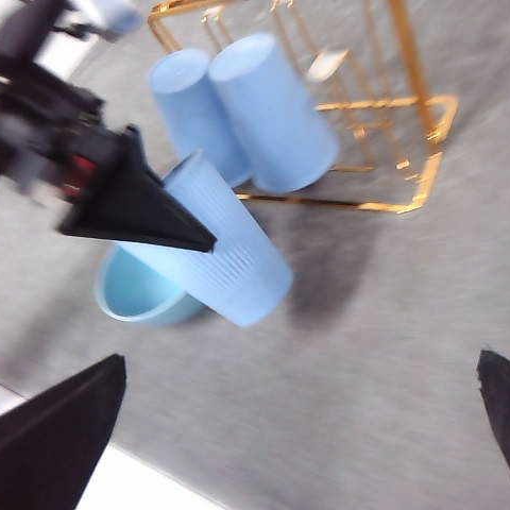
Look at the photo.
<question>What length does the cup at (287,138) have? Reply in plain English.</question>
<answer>The longest measurement of the cup at (287,138) is around 12.5 cm.</answer>
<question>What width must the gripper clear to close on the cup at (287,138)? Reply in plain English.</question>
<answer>A grasp on the cup at (287,138) requires a jaw opening of about 6.6 cm.</answer>
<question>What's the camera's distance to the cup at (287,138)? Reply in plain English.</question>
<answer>The cup at (287,138) appears at a camera distance of 38.2 cm.</answer>
